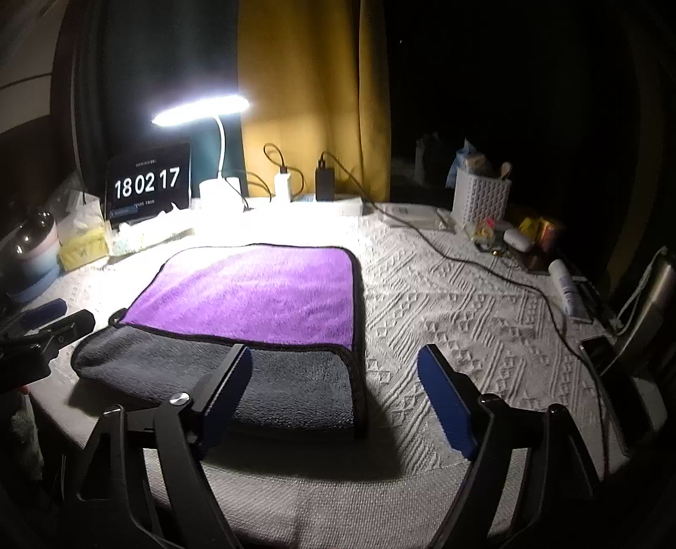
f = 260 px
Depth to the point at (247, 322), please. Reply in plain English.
26.2 cm from the camera.
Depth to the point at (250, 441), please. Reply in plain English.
15.8 cm from the camera.
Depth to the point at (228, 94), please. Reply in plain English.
43.1 cm from the camera.
